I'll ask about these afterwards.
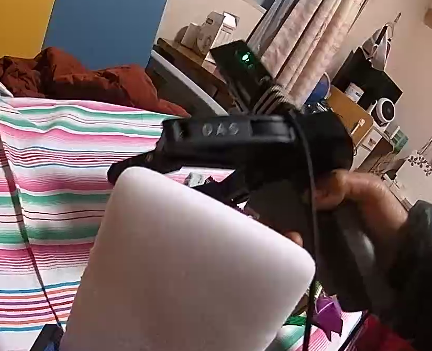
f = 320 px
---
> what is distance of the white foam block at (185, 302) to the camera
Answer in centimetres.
8.1
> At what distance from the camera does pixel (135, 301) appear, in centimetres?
8.2
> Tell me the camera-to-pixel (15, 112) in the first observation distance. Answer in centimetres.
34.9
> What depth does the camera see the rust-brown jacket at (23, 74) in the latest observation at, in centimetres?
65.6
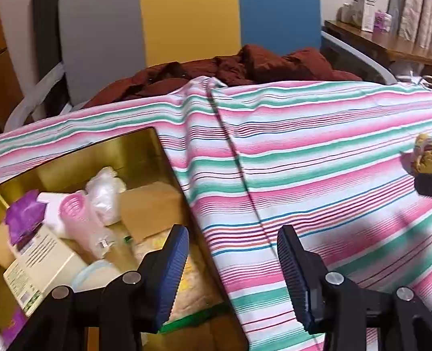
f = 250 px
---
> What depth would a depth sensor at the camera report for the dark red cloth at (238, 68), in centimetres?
75.1
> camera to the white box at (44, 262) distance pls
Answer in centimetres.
17.6
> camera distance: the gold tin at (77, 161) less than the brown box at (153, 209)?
No
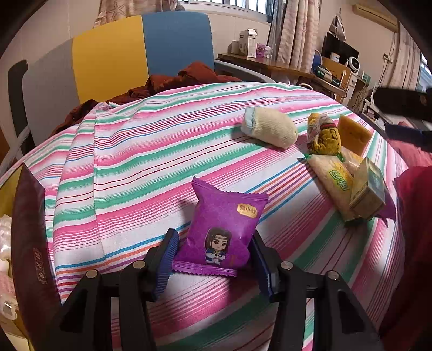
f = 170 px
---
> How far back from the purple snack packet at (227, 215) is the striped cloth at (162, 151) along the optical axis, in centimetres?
8.4
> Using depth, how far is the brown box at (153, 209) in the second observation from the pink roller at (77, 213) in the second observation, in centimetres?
7.6
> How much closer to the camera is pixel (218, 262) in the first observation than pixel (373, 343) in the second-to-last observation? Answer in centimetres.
6.9
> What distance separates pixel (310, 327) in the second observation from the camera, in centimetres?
6.2
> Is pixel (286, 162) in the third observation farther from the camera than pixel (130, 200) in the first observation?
Yes
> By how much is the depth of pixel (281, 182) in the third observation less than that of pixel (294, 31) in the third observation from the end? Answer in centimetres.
139.1
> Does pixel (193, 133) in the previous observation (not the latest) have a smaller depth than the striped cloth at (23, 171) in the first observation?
No
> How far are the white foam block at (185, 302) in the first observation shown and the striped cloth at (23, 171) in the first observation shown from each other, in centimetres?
27.8
